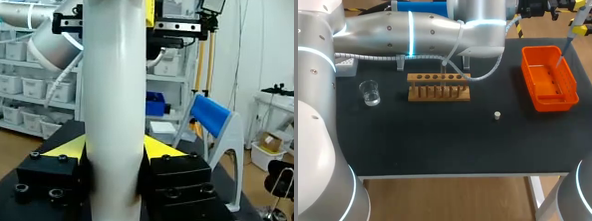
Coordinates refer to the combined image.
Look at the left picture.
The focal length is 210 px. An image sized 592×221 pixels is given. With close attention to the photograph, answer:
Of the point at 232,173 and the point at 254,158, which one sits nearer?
the point at 232,173

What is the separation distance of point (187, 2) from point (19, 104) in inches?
105.94

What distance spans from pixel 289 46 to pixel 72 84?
3.314 meters

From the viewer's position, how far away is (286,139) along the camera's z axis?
242.0 cm

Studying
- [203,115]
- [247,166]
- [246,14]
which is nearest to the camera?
[203,115]

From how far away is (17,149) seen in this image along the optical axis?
2.001m

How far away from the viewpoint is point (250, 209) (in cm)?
49.1

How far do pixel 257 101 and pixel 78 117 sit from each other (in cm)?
226.5

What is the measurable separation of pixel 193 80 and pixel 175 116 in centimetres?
43.3

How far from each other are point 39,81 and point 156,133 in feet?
5.933

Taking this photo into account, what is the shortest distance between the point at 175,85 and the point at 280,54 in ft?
5.986

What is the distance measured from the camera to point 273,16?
2634 mm

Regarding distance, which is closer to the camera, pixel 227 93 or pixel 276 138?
pixel 276 138

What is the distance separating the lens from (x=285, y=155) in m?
2.353

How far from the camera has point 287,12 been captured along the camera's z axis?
8.630 feet

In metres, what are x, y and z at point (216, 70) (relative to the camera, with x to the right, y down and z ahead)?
(0.970, -0.506, 2.758)

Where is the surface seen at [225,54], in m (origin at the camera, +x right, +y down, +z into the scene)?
(1.113, -0.717, 2.715)

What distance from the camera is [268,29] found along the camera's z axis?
267.6 centimetres

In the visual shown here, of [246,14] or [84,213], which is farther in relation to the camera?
[246,14]

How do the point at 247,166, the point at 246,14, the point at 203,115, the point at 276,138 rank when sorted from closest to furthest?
the point at 203,115, the point at 276,138, the point at 247,166, the point at 246,14

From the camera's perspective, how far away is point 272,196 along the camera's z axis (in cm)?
164.4

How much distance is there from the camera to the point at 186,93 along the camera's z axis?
2634mm

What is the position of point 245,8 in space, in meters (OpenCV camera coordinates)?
(1.506, -1.368, 2.579)
